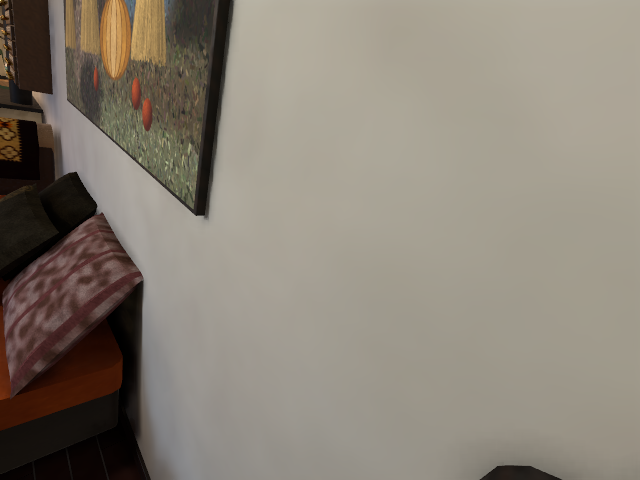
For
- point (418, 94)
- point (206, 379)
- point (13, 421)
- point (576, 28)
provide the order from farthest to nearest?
point (13, 421) > point (206, 379) > point (418, 94) > point (576, 28)

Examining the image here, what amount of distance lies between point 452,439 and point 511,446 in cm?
5.3

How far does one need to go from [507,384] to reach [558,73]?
0.24m

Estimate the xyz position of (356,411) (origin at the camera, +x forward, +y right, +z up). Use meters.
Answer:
(0.393, 0.044, -0.206)

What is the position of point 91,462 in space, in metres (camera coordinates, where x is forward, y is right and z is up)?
(1.180, -0.824, -0.802)

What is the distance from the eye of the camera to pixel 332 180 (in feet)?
1.28

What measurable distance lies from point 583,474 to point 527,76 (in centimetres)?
29.1

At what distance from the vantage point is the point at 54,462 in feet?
3.78

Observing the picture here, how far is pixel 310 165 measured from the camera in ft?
1.36

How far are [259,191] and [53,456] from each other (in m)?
1.38

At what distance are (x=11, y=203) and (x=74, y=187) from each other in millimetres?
248

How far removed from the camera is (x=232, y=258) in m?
0.58

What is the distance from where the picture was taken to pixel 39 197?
1502 millimetres

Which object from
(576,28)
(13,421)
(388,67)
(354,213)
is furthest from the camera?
(13,421)

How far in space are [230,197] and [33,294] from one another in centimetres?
90.6

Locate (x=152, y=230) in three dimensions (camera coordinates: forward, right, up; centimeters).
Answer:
(88.7, -45.4, 2.6)

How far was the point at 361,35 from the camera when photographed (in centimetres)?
34.3

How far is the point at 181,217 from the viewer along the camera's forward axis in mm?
733

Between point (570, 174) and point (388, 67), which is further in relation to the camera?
point (388, 67)

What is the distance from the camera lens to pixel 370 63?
1.108ft

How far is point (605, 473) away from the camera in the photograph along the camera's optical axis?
0.742ft

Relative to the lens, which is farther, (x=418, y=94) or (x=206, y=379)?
(x=206, y=379)

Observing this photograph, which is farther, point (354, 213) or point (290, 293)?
point (290, 293)
